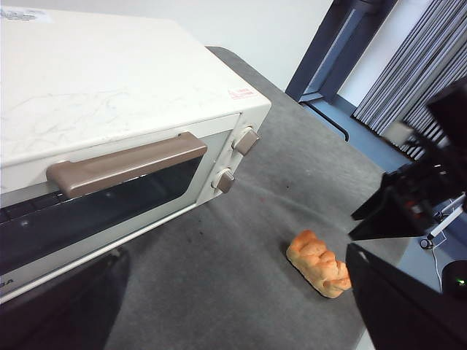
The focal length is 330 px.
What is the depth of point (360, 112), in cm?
321.4
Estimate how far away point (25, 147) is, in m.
0.207
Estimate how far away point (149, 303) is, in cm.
37.5
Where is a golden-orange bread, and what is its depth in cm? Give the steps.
Pixel: (319, 263)
Edges: (305, 279), (333, 252)
Size in the image = sqrt((333 - 305)^2 + (279 - 252)^2) = 39 px
Actual size ≈ 5.6 cm
Depth = focal length * actual size / size in the image = 330 * 5.6 / 39 = 47.4 cm
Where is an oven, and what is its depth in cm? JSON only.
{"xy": [109, 95], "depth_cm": 28.1}
